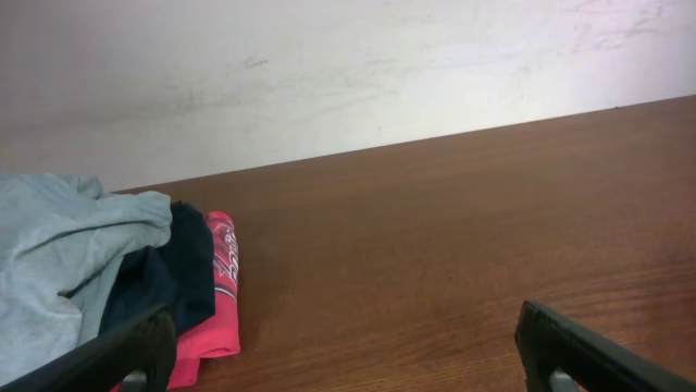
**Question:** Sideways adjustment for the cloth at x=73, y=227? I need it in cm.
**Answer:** left 20.1 centimetres

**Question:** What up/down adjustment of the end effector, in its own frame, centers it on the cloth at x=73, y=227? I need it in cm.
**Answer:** down 6.0 centimetres

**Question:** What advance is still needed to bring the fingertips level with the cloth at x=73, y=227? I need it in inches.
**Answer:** ~5.8 inches

